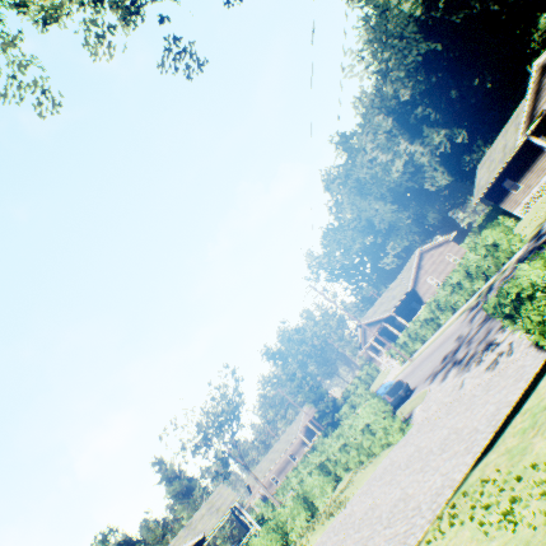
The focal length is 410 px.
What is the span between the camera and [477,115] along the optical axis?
186ft

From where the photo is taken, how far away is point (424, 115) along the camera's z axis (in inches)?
2256

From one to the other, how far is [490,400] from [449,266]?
148 ft

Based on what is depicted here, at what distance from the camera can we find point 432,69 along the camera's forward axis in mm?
53532

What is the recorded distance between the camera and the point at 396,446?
60.2 feet

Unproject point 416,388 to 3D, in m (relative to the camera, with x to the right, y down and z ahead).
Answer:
(8.61, 7.05, 25.70)

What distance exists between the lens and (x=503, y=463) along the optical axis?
26.2 feet

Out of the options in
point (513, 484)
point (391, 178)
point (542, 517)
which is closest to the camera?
point (542, 517)

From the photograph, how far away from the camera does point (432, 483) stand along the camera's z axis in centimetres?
1001

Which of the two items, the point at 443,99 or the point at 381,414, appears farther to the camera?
the point at 443,99

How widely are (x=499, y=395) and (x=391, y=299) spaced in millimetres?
40980

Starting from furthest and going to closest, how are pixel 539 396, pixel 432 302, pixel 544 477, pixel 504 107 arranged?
pixel 504 107 → pixel 432 302 → pixel 539 396 → pixel 544 477

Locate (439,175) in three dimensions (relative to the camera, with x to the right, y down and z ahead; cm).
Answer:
(2323, -1386, 5999)

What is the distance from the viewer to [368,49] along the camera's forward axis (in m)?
62.6

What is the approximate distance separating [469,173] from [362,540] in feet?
201

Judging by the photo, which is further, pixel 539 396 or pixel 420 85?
pixel 420 85

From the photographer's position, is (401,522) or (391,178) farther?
(391,178)

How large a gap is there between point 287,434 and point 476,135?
59.4 meters

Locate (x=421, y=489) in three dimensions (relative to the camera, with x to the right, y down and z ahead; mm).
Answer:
(3558, 5254, 10274)

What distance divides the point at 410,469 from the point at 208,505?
32.0 metres

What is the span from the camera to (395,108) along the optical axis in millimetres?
59068

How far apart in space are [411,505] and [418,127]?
186 feet

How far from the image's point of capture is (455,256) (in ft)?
179
